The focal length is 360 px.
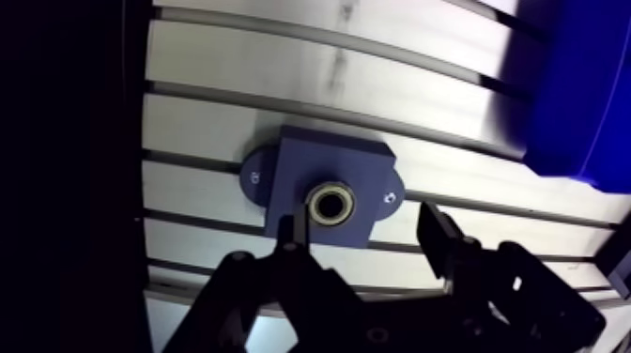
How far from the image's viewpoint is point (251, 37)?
210mm

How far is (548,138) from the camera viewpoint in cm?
21.6

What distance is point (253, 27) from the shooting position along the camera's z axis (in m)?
0.214

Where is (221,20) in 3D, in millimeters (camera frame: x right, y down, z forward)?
(-52, -102, 211)

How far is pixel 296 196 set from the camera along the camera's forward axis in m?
0.234

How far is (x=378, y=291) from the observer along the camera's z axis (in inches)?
12.45

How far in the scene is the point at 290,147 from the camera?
0.219 metres

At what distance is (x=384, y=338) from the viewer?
3.17 inches

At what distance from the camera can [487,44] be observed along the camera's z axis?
21.7 centimetres

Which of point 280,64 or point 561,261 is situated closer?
point 280,64

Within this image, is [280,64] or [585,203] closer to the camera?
[280,64]

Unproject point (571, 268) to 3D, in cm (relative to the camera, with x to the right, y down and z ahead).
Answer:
(32.0, 10.5, 33.1)

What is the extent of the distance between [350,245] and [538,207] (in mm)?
189

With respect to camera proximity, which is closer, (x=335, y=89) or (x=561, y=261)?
(x=335, y=89)

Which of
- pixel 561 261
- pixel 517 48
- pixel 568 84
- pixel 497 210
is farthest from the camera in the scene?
pixel 561 261

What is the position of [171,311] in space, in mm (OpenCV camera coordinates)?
(-117, 118, 294)

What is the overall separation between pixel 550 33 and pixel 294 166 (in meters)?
0.222

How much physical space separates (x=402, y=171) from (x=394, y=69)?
0.077m

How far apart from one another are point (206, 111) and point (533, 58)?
0.244m

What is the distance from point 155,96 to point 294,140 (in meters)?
0.098

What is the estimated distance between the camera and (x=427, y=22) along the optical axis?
0.688ft

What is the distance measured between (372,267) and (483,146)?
0.449 feet

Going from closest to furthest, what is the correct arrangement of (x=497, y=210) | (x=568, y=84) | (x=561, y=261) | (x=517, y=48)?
(x=568, y=84) < (x=517, y=48) < (x=497, y=210) < (x=561, y=261)
